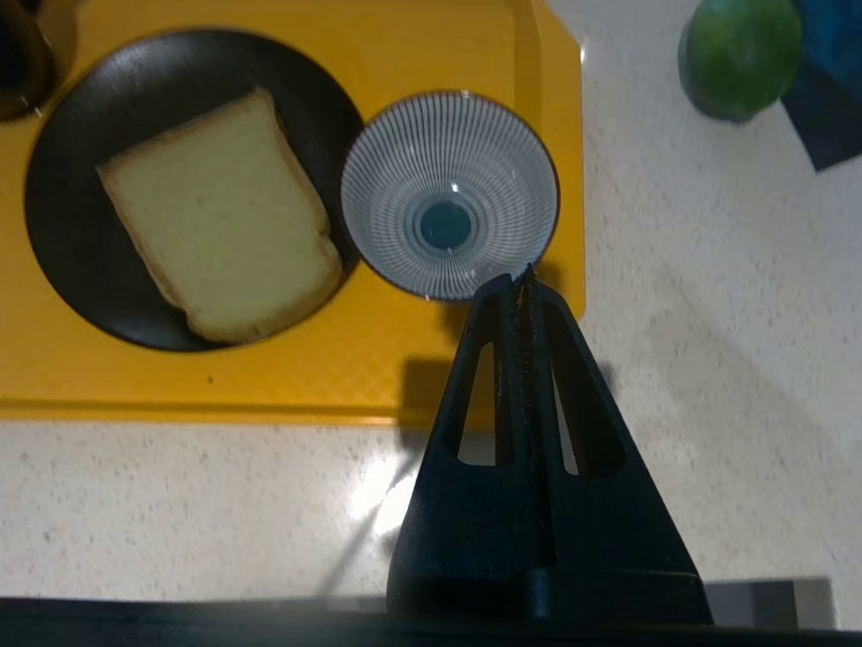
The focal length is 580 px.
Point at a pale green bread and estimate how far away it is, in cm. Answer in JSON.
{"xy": [221, 215], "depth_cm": 33.4}
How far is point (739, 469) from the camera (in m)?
0.352
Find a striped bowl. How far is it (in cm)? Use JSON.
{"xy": [449, 193], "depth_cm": 35.6}
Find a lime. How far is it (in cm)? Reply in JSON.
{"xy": [740, 54], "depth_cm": 34.5}
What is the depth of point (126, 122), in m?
0.355
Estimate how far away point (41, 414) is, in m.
0.324
